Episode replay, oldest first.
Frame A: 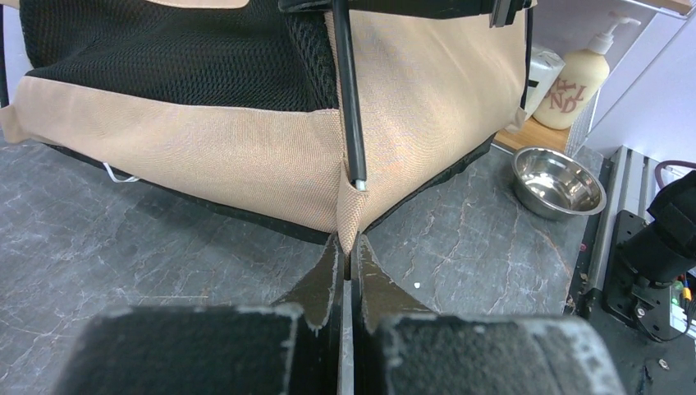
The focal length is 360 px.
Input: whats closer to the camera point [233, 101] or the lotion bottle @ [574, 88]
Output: point [233, 101]
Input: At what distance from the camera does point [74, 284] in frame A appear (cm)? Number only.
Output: 32.5
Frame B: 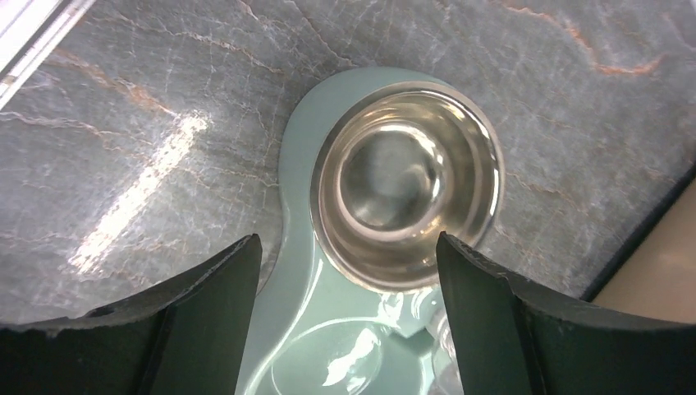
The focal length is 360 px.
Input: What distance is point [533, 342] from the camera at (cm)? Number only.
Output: 7.1
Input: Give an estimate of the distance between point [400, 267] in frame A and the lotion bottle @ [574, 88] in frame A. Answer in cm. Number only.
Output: 44.4
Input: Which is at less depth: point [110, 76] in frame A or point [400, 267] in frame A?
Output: point [110, 76] in frame A
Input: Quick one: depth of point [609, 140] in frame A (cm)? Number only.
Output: 67.6
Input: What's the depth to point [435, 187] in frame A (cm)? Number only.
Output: 50.0
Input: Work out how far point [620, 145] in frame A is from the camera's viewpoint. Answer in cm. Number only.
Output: 66.9
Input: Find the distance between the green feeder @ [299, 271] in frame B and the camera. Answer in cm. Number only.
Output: 21.7
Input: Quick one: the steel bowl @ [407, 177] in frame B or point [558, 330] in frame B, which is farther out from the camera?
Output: steel bowl @ [407, 177] in frame B
